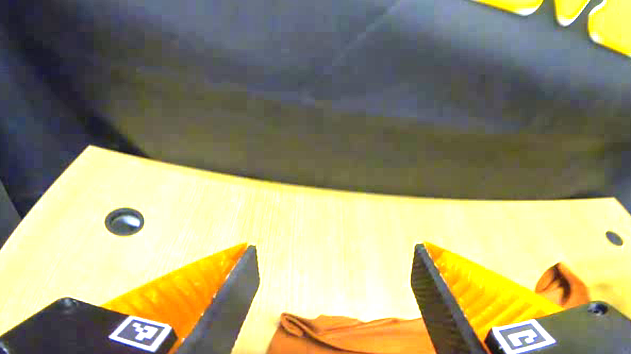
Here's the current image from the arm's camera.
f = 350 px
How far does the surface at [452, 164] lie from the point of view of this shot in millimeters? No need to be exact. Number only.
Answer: 446
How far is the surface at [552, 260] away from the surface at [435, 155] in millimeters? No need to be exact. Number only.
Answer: 272
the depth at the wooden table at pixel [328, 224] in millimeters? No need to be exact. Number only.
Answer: 442
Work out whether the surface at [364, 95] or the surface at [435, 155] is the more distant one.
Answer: surface at [435, 155]
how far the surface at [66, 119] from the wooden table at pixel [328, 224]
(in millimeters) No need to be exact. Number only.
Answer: 445
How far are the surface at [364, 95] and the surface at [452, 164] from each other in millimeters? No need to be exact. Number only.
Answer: 182
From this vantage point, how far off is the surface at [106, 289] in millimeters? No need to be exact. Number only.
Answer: 296
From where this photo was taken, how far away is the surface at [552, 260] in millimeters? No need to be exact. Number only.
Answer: 414
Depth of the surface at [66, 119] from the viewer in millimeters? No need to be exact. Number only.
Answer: 434
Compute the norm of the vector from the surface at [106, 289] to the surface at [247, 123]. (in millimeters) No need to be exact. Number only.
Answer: 279
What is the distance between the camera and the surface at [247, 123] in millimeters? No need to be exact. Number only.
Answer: 402
